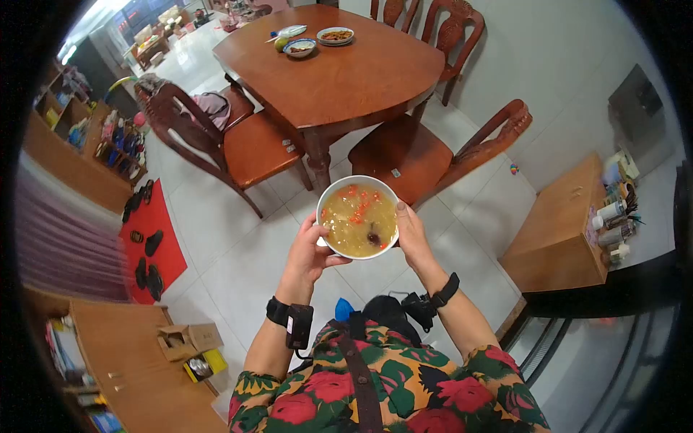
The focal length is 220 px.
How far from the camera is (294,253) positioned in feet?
1.110

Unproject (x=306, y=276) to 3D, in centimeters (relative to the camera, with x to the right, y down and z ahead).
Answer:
(-7.5, 9.5, 33.2)

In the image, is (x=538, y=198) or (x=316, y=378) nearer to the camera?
(x=316, y=378)

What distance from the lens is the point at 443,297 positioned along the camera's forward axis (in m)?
0.332

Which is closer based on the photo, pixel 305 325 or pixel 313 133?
pixel 305 325

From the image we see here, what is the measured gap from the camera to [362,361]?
271 mm

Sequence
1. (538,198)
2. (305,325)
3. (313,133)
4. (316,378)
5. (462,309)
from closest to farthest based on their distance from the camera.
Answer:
(316,378) < (305,325) < (462,309) < (313,133) < (538,198)

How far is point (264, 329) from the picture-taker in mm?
290

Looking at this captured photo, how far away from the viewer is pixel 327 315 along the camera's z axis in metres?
1.217

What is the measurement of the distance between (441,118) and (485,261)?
1.257m

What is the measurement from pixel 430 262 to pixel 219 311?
1.391 metres

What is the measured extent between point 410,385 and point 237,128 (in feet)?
4.452

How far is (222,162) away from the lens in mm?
1075

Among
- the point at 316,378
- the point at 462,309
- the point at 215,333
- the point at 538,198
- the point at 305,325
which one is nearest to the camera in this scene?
the point at 316,378

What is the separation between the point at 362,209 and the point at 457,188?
51.93 inches

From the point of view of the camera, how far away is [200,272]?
1.216 meters

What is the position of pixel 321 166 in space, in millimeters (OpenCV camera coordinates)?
(-141, -210, 922)

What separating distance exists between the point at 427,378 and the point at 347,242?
25.4 cm

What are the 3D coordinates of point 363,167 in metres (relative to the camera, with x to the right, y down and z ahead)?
(0.044, -0.219, 1.005)

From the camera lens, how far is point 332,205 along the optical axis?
39.6cm

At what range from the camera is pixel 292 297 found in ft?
1.035

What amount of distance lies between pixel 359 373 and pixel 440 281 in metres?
0.194

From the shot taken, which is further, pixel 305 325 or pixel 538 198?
pixel 538 198
